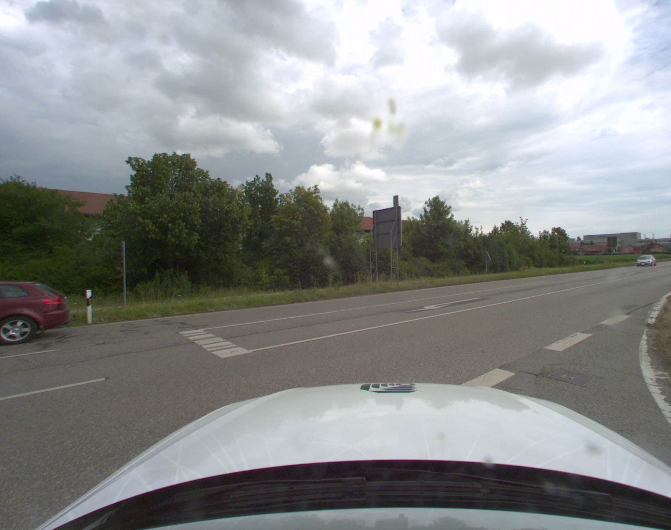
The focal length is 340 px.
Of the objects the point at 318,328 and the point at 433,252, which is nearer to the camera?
the point at 318,328

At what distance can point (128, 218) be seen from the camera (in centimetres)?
1884

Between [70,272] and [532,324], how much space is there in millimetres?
22943

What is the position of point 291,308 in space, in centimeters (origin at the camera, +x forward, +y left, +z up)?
(1290, 152, -158)

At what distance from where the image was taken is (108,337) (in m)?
8.84

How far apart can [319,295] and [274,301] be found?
2137 mm

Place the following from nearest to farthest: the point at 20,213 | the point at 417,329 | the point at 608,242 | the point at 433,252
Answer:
the point at 417,329 → the point at 20,213 → the point at 433,252 → the point at 608,242

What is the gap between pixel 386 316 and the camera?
31.5 ft

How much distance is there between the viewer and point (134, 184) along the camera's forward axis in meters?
21.1

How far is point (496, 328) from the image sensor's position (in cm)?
691

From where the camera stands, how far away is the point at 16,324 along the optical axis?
28.1ft

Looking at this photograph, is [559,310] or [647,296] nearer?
[559,310]

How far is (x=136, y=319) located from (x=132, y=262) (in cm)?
894

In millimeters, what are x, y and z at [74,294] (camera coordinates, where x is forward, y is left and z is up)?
(9199, 6196, -686)

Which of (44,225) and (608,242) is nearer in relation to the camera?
(44,225)

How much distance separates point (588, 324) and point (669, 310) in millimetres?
3338

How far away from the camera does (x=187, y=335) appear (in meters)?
8.44

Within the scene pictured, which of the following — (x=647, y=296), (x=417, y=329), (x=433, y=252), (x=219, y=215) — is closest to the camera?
(x=417, y=329)

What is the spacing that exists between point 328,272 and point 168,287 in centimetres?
957

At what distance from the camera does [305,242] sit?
2411 centimetres

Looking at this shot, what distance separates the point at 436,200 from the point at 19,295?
32.0m

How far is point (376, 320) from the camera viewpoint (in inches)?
350

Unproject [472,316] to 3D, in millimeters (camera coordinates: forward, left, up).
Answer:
(8643, -3695, -1352)
